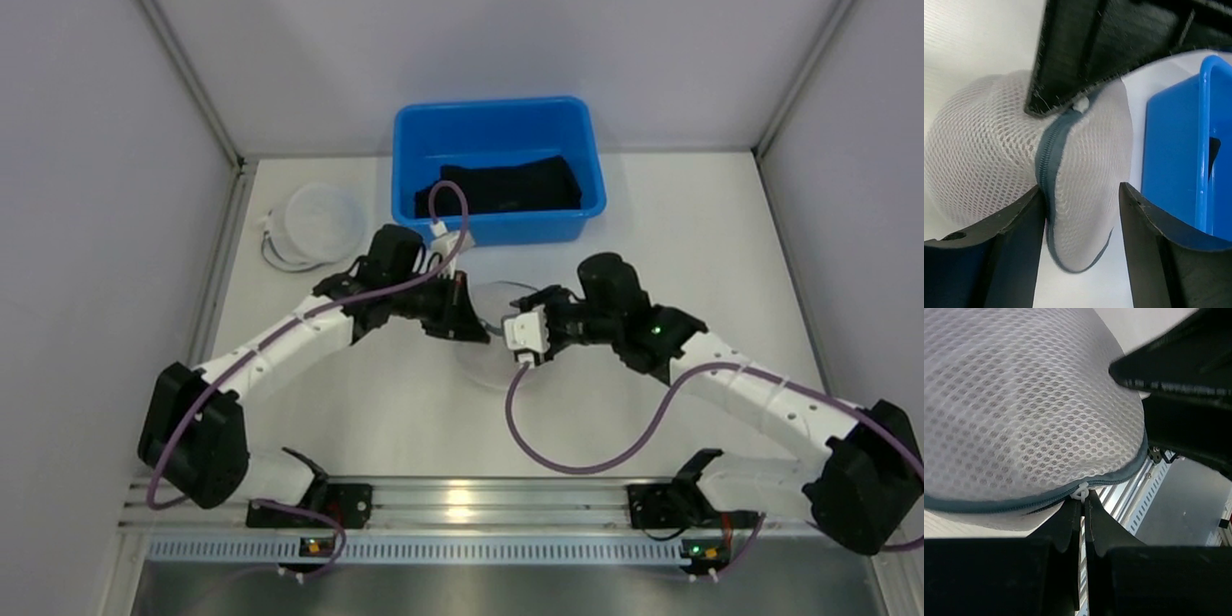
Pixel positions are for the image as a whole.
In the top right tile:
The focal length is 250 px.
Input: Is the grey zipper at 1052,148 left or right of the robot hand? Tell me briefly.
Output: From what I can see, left.
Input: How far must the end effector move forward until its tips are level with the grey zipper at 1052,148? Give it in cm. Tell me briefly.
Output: Around 0.8 cm to go.
